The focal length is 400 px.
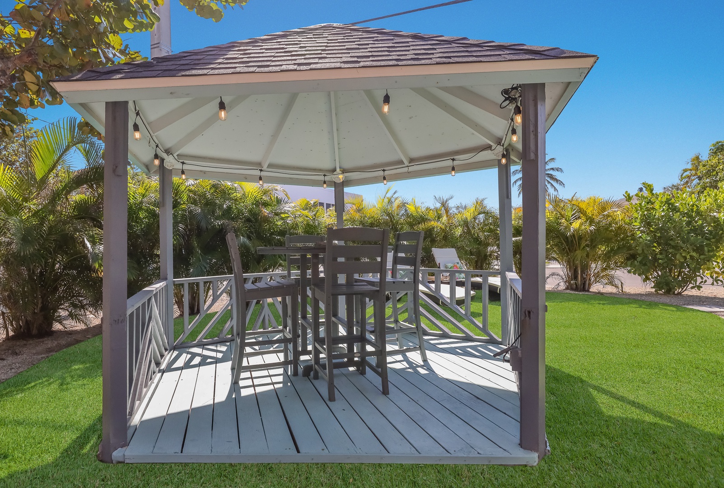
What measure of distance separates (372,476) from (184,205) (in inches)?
298

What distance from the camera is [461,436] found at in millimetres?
2562

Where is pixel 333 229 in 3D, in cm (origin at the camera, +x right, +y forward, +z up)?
(-21, 289, 11)

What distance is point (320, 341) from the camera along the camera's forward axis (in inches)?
140

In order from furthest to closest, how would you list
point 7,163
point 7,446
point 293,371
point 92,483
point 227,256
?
1. point 7,163
2. point 227,256
3. point 293,371
4. point 7,446
5. point 92,483

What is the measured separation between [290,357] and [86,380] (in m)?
2.06

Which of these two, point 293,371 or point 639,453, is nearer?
point 639,453

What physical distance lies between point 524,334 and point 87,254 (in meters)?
6.17

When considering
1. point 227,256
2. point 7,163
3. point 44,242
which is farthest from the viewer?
point 7,163

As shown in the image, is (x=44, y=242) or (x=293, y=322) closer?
(x=293, y=322)

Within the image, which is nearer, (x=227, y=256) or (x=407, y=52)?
(x=407, y=52)

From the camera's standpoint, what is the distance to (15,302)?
19.5ft

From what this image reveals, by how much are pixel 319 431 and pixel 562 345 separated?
4000 millimetres

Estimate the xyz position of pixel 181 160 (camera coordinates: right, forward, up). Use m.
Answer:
(-2.25, 5.06, 1.05)

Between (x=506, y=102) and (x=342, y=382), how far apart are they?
2.84 metres

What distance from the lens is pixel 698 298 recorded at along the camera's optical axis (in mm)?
9305

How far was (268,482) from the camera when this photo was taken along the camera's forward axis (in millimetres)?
2244

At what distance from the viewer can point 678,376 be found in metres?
4.07

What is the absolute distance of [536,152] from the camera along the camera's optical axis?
2.41 meters

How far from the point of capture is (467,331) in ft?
17.1

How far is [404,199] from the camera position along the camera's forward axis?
13859 millimetres

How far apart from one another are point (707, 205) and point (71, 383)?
12.2 m

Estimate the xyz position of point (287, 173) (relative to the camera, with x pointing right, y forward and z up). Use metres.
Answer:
(-1.13, 6.13, 1.06)
